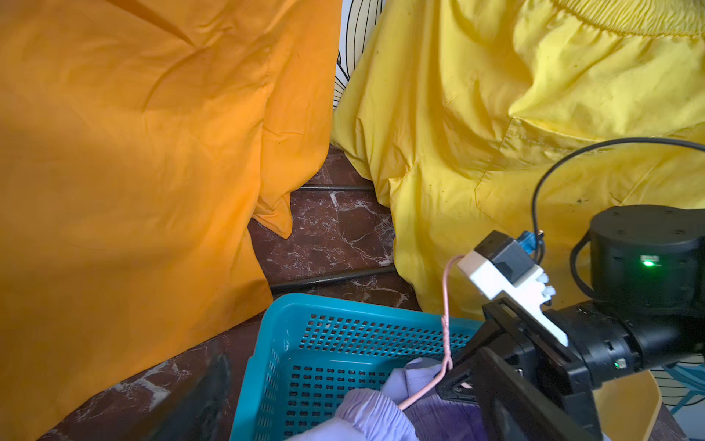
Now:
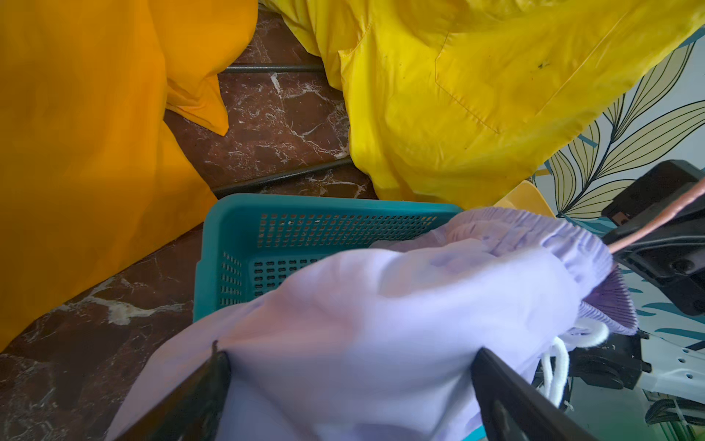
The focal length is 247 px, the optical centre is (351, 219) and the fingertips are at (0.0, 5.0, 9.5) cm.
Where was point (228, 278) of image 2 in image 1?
[270, 380]
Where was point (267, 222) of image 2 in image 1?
[314, 323]
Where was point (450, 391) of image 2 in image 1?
out of view
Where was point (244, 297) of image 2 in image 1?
[277, 404]
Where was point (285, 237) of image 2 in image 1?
[327, 341]
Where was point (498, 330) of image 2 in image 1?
out of view
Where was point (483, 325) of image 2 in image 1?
out of view
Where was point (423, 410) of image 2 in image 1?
out of view
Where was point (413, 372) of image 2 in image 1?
out of view
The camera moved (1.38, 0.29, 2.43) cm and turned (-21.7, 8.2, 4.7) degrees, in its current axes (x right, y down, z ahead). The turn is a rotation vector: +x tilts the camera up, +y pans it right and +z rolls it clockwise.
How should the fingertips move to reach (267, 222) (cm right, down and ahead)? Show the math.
Same point in image 1: (314, 323)
Lens distortion: small, but non-square pixels can throw off triangulation
Depth ≈ 27.7 cm
Right of the camera = (x - centre x) × depth / focal length = (267 - 351) × 27.7 / 247 = -9.4 cm
Down from the camera = (y - centre y) × depth / focal length = (222 - 219) × 27.7 / 247 = 0.3 cm
Offset = (right, down, depth) - fingertips = (-9.4, 0.3, 27.7) - (0.0, 5.0, 9.5) = (-9.4, -4.7, 18.2) cm
Between the fingers? no
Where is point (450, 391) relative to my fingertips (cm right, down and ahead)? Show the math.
Same point in image 1: out of view, so can't triangulate
Depth ≈ 9.3 cm
Right of the camera ≈ 3.7 cm
Down from the camera ≈ 6.1 cm
Offset = (right, down, depth) - fingertips = (3.7, 6.1, 9.3) - (0.0, 5.0, 9.5) = (3.7, 1.1, -0.2) cm
Between the fingers? maybe
